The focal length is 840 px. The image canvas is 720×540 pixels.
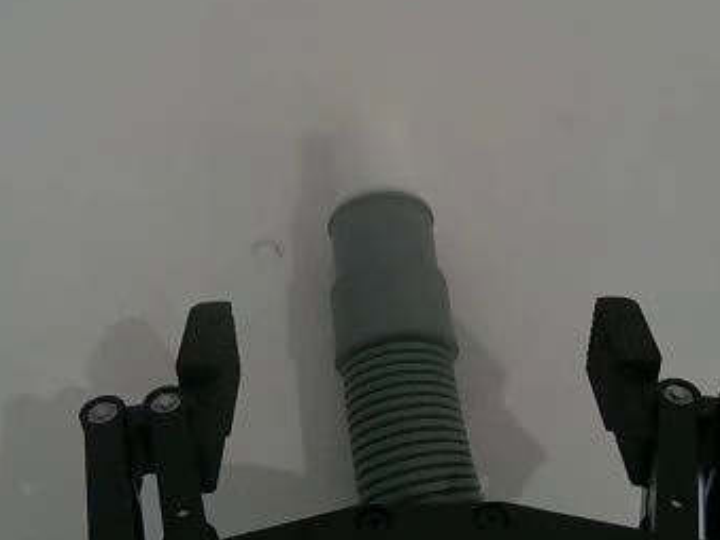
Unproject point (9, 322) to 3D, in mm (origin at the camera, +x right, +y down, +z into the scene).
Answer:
(-87, 13, 211)

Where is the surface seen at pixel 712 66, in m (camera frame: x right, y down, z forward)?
(0.114, -0.065, 0.263)

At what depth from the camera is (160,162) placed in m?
0.23

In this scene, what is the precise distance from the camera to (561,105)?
25.2 cm

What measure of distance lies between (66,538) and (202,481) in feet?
0.21

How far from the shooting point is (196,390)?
0.16 meters

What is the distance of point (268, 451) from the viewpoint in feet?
0.67

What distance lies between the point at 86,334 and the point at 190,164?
55 mm

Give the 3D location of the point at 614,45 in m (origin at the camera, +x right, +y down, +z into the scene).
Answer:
(0.083, -0.072, 0.264)

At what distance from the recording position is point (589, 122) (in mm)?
250

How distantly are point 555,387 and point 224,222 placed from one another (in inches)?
3.84

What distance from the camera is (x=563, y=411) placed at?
0.693 ft

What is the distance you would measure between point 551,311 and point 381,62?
0.304ft

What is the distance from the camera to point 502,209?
23.4cm

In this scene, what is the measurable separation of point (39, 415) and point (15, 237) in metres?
0.05

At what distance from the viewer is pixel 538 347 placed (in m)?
0.22

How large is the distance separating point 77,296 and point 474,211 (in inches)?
4.26

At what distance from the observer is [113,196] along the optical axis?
0.23m
